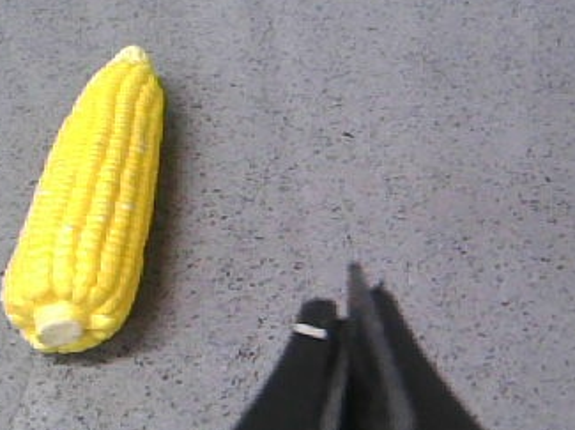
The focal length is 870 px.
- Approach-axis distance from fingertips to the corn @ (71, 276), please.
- Roughly 0.182 m.
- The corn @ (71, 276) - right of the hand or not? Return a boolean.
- false
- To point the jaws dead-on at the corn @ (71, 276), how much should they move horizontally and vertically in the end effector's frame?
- Left by 0.102 m, then down by 0.094 m.
